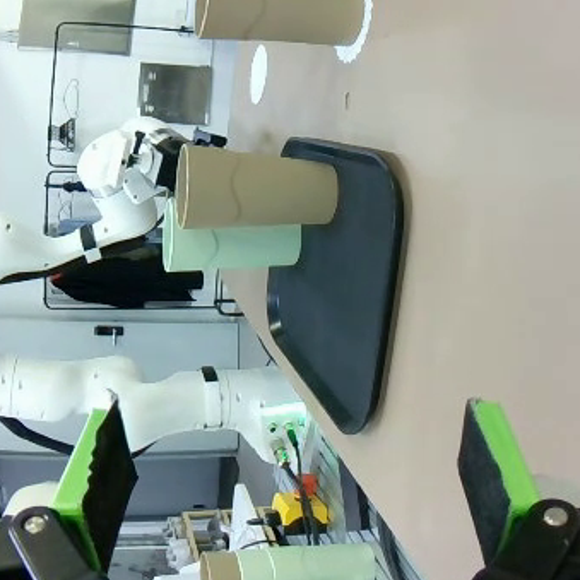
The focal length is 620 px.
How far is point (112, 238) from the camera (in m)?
1.045
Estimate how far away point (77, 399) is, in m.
1.033
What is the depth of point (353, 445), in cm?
57.8
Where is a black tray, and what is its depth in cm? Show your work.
Position in the image: (331, 301)
Edges: (319, 399), (348, 146)
Apparent span = √((348 − 319)² + (399 − 146)²) = 255 px
Real span ≈ 26.3 cm
Distance = focal length × real span / apparent span = 620 × 26.3 / 255 = 63.9 cm
